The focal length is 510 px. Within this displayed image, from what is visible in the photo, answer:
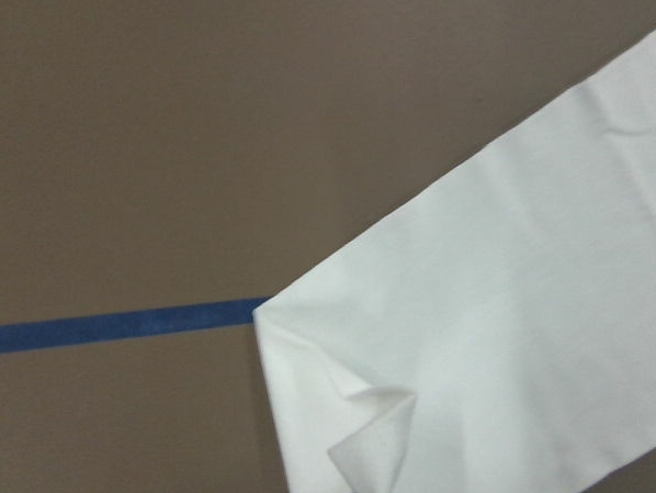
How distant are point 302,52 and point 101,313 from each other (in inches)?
5.82

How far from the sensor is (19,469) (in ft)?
0.688

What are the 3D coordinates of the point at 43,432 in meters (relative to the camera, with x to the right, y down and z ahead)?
(-0.118, 0.077, 0.211)

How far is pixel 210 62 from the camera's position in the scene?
230 mm

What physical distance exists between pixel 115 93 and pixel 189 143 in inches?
1.42

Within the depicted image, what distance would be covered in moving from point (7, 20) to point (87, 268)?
106 mm

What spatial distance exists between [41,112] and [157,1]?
0.069 meters

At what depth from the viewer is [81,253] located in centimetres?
21.6

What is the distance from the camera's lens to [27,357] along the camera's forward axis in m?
0.210

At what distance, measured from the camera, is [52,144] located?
214 mm

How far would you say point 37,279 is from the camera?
212mm

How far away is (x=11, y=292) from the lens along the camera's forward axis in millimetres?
209

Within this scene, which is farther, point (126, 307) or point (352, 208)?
point (352, 208)

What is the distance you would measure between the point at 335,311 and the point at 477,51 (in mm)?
154

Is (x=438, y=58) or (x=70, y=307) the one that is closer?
(x=70, y=307)

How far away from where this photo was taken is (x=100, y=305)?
21.7 centimetres

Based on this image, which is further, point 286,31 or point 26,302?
point 286,31

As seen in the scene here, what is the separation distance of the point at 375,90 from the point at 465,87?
4.9cm

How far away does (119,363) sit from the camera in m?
0.218

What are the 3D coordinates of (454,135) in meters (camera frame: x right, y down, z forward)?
(0.064, -0.056, 0.258)

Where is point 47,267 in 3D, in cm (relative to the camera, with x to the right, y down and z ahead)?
(-11.6, 0.9, 21.3)
